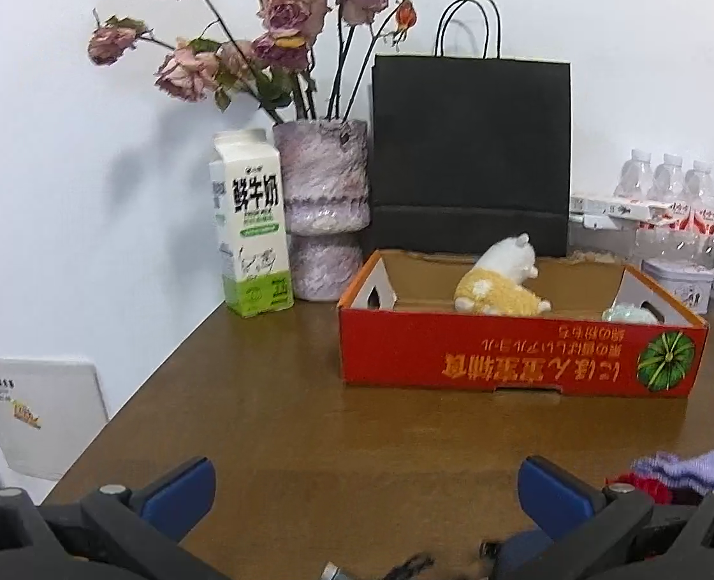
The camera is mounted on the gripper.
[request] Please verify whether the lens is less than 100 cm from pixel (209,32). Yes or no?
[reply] yes
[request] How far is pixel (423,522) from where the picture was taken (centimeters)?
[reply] ~24.6 cm
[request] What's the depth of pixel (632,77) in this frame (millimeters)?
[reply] ~606 mm
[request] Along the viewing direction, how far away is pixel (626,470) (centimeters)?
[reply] ~27.0 cm
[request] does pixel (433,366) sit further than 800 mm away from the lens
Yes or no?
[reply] no
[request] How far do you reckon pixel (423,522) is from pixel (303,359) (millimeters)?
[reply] ~247 mm
